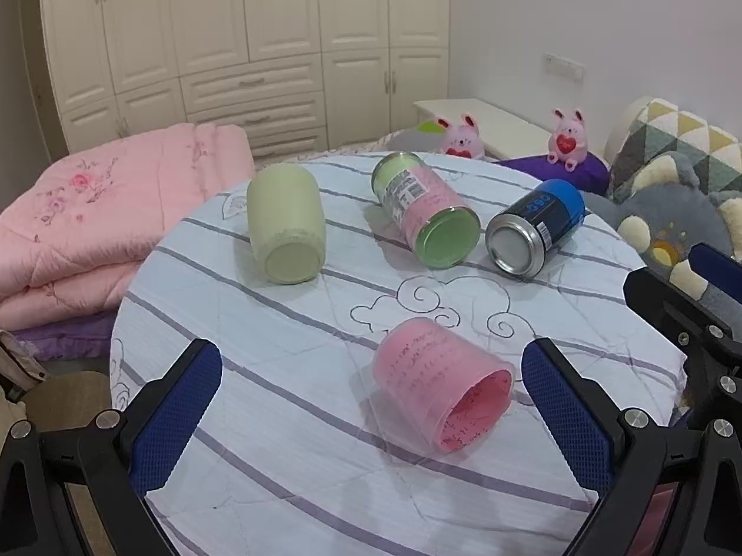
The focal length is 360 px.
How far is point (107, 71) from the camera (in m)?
1.429
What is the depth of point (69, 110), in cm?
143.3
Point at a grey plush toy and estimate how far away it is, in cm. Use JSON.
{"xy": [659, 209], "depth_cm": 62.6}
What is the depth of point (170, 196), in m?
0.847
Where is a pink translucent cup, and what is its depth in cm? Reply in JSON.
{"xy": [451, 388], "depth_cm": 17.0}
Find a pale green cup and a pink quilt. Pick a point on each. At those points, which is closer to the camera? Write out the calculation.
Pale green cup: pixel (283, 202), depth ≈ 31.9 cm
Pink quilt: pixel (65, 252), depth ≈ 62.6 cm
Depths: 31.9 < 62.6
Closer to the camera: pale green cup
